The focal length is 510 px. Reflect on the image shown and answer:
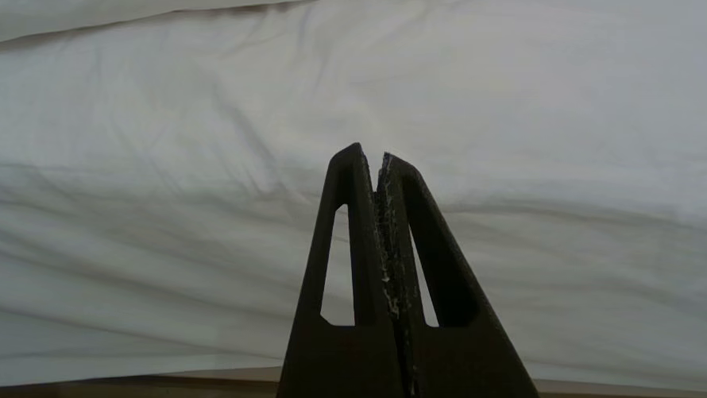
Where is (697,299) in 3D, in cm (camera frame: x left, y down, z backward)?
(-23.1, 6.7, -34.9)

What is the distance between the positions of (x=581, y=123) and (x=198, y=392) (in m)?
0.667

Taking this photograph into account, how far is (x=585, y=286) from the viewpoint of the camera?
1.145 ft

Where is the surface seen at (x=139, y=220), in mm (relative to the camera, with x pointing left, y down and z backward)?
(135, 13, -318)

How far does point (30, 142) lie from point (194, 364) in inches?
9.15

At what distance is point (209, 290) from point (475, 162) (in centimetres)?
20.4

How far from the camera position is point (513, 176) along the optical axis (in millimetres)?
307

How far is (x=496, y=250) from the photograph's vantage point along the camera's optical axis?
0.333m

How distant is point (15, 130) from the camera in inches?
11.82

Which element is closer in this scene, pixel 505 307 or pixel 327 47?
pixel 327 47

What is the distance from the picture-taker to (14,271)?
0.371 metres

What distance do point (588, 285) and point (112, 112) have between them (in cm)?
32.6

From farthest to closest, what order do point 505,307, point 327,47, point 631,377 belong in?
point 631,377 > point 505,307 > point 327,47

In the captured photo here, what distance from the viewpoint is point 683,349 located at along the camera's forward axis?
1.249 ft

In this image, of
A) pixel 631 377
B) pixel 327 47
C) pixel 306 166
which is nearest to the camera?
pixel 306 166

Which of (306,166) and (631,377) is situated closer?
(306,166)

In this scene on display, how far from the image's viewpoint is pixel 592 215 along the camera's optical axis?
1.034ft

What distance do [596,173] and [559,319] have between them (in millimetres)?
118

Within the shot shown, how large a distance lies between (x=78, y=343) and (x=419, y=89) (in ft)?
1.149

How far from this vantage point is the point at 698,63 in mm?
345

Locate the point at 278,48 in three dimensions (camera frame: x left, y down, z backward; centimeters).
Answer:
(4.9, -9.8, -32.9)

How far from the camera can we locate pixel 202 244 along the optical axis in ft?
1.078
